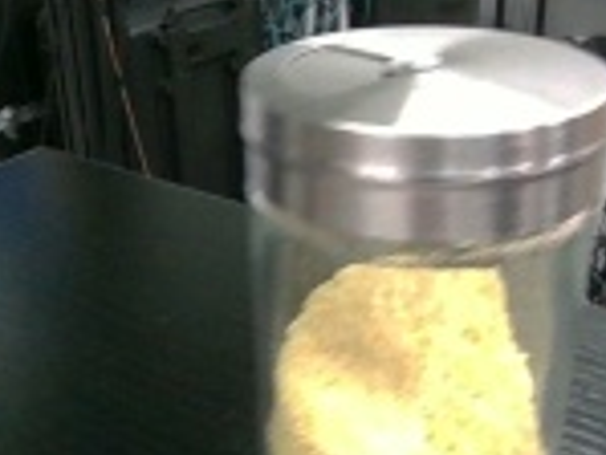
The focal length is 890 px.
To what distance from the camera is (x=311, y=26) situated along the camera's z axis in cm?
225.5

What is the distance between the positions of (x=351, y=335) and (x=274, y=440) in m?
0.03

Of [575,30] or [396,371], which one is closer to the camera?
[396,371]

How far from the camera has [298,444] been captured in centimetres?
13.1

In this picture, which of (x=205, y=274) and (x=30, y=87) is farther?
(x=30, y=87)

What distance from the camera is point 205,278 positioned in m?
0.27

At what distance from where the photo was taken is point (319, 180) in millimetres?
108

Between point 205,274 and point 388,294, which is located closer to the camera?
point 388,294

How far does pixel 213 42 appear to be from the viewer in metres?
2.00

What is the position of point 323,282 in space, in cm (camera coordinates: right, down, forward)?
(0.2, 0.7, 11.5)

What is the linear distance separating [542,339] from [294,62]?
0.05 metres

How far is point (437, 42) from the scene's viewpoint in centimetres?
13.4

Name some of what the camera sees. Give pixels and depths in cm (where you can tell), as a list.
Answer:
- glass jar (408, 371)
- flat brushed-steel lid (429, 115): 10.6 cm

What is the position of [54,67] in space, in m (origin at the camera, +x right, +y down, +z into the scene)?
(-0.378, -0.244, 1.318)

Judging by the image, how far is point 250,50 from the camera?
2.10 meters

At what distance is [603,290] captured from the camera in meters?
1.57

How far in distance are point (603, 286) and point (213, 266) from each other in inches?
55.06

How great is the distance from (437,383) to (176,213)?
20.8 cm
